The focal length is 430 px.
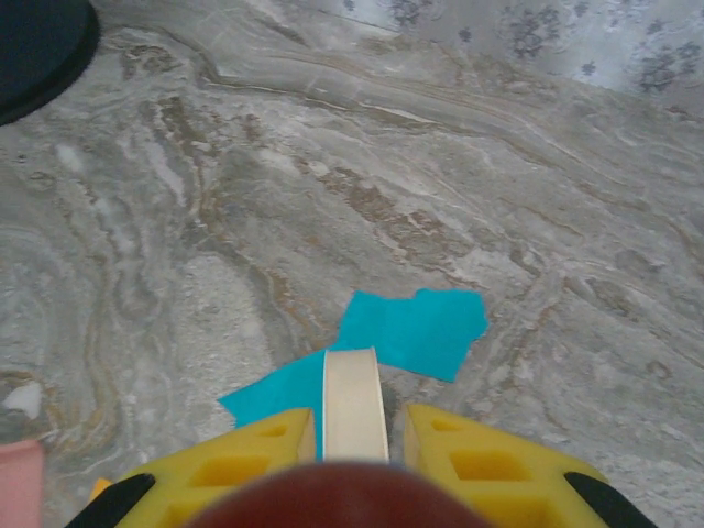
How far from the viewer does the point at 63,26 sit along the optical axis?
34.7cm

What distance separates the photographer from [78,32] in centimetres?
36.2

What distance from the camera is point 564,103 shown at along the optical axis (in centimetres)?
38.5

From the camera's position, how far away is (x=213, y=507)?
59mm

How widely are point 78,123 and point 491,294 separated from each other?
341 mm

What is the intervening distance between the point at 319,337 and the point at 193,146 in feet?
0.604

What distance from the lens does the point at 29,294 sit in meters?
0.267

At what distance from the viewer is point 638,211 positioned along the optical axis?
1.079 feet

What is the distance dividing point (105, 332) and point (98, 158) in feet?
0.470

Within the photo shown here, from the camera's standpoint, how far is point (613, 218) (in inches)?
12.78

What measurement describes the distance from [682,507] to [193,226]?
13.28 inches

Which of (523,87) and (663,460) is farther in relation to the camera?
(523,87)

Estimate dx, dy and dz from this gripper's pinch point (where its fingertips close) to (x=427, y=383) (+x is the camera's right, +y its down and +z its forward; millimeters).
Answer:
(43, 35, 162)

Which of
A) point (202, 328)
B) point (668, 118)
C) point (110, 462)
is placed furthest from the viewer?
point (668, 118)

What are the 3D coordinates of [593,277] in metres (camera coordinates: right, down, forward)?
(0.168, 0.009, 0.298)

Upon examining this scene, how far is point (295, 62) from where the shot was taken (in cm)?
38.9

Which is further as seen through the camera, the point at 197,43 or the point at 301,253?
the point at 197,43

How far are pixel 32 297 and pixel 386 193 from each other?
0.244m

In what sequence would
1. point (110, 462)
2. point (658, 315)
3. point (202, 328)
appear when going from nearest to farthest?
point (110, 462) < point (202, 328) < point (658, 315)

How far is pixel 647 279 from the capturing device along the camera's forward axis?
30.0 cm

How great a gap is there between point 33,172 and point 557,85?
444 mm

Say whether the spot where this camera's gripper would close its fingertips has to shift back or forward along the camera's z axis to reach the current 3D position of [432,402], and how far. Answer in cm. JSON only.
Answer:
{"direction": "forward", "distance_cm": 15.7}

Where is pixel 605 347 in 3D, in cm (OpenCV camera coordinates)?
(16.2, 5.3, 27.3)

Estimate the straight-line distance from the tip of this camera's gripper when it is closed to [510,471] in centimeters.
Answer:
3.4

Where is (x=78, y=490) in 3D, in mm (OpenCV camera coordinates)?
(-141, 116, 218)

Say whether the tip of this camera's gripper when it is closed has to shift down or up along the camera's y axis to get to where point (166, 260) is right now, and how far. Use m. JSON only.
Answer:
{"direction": "up", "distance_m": 0.038}

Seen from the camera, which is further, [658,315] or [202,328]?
[658,315]
